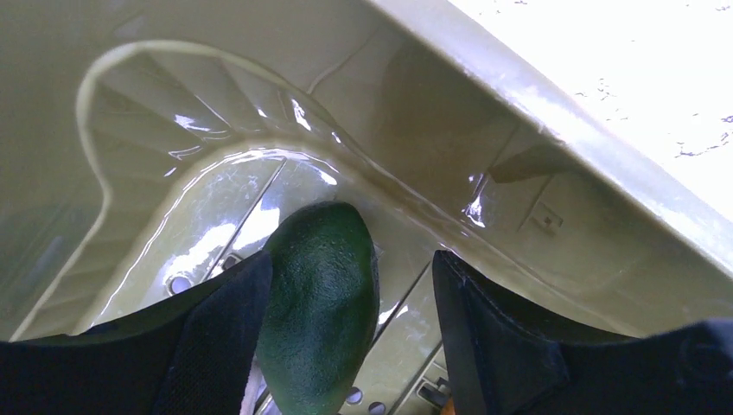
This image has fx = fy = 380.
lens-to-point at (470, 318) distance: 3.9 inches
closer one (the point at (47, 216), the point at (384, 56)): the point at (384, 56)
excess range of the point at (437, 279) relative to the point at (59, 150): 1.4 inches
distance from camera to the point at (258, 284): 5.1 inches
real distance the point at (58, 143) to the point at (384, 56): 4.0 inches
the point at (58, 143) depth value: 4.2 inches
